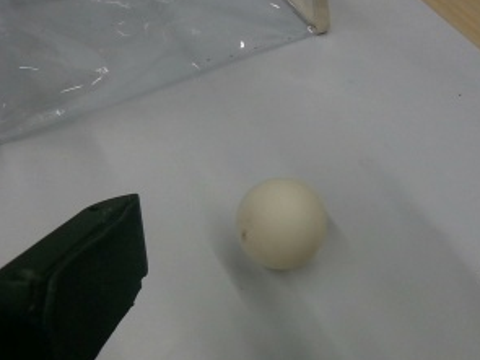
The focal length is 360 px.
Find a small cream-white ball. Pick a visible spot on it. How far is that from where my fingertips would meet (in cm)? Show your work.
Where the fingertips would meet: at (313, 205), depth ~ 11.2 cm
Small cream-white ball: at (282, 223), depth ~ 13.8 cm
Forward = object depth - fingertip depth = 13.8 - 11.2 = 2.6 cm
Right of the fingertips ~ -1.0 cm
Down from the fingertips ~ 0.9 cm
Distance = sqrt(forward**2 + right**2 + down**2) = sqrt(2.6**2 + (-1.0)**2 + 0.9**2) = 2.9 cm
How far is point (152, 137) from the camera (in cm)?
19.5
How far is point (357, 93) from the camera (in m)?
0.225
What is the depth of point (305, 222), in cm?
14.0
